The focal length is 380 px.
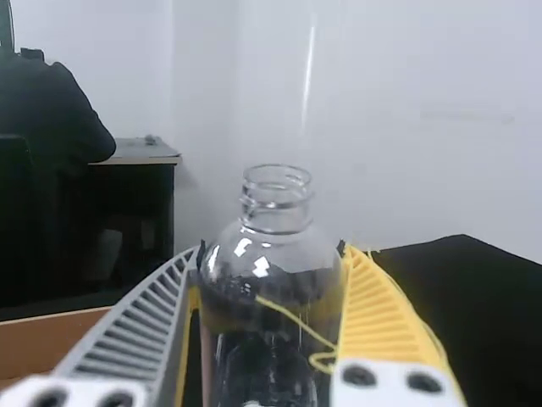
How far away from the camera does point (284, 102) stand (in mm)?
1130

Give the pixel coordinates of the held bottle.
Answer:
(271,279)

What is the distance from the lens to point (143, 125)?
5.122 ft

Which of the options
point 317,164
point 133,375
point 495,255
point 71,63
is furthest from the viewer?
point 71,63

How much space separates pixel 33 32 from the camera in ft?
4.585

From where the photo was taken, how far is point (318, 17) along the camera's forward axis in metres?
0.990

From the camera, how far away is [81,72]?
4.798ft

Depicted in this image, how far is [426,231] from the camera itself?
78.2 centimetres

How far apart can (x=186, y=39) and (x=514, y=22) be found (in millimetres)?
1221

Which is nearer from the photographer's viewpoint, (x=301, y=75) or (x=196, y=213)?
(x=301, y=75)

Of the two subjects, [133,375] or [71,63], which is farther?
[71,63]

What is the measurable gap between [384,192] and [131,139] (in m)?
1.085

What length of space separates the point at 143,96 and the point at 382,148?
41.22 inches

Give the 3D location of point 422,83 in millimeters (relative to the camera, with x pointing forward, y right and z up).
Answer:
(757, 314, 224)

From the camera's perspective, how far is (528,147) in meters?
0.614

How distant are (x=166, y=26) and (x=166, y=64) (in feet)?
0.461

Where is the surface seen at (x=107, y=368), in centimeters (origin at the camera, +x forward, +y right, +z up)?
(8.0, -3.2, -3.5)

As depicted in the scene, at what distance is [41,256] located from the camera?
0.670 meters
